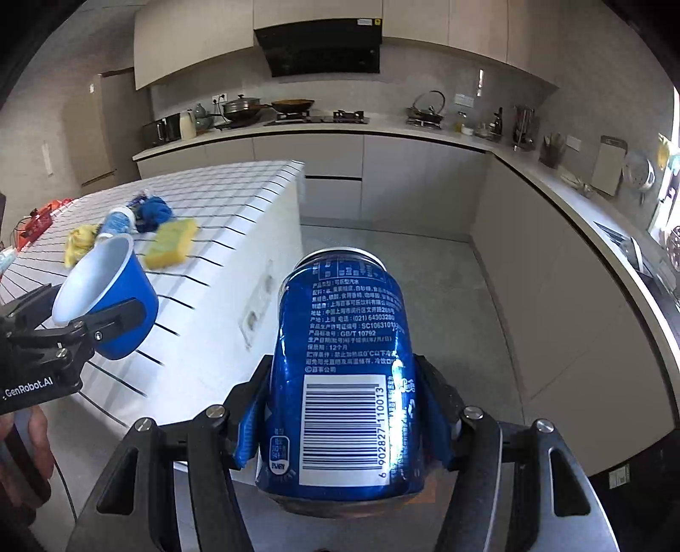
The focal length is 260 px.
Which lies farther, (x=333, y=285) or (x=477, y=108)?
(x=477, y=108)

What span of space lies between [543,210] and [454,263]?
856mm

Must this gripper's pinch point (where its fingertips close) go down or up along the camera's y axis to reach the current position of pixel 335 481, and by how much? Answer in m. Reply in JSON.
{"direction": "down", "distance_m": 0.019}

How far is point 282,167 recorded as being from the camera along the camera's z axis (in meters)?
0.574

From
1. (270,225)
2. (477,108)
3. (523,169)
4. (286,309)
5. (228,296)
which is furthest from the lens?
(477,108)

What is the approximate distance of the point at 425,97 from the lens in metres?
1.538

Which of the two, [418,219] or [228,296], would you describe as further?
[418,219]

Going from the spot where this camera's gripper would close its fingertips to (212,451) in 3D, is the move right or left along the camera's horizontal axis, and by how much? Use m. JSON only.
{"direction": "left", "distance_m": 0.036}

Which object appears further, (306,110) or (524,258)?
(306,110)

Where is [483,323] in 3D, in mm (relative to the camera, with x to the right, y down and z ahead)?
(803, 174, 1327)

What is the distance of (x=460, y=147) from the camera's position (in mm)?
1378

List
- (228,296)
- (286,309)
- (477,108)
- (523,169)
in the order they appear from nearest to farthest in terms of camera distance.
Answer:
(286,309) → (228,296) → (523,169) → (477,108)

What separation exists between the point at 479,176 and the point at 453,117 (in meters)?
0.651

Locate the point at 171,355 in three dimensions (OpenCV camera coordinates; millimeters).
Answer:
(-178, 65, 224)

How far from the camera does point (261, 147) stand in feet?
5.087

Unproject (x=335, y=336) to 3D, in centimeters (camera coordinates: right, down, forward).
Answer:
(-0.2, 1.5, 9.2)

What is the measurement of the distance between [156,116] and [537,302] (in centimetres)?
355.9

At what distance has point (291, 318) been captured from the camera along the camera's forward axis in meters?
0.098

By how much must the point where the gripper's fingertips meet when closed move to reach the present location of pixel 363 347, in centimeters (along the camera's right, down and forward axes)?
(0.6, -1.7, -4.1)

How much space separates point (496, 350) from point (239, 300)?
1292 millimetres

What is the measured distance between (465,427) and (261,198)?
1.591ft

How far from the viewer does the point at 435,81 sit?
1.444 m

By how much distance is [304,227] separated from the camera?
6.518 ft

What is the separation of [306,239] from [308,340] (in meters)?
1.831

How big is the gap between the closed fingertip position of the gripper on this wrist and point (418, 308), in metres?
1.345

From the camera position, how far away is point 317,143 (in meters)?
1.508

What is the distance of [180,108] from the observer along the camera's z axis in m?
1.732
